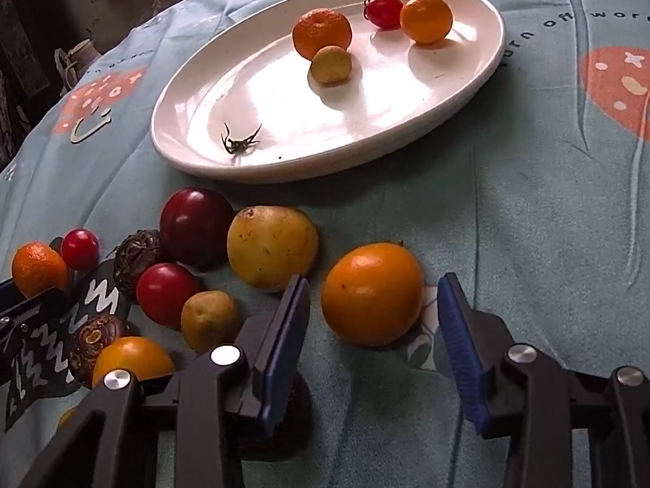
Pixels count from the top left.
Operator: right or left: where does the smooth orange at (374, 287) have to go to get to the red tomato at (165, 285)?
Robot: left
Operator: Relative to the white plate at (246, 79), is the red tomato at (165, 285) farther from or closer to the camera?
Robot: closer
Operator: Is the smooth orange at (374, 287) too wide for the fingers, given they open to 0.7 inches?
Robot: yes
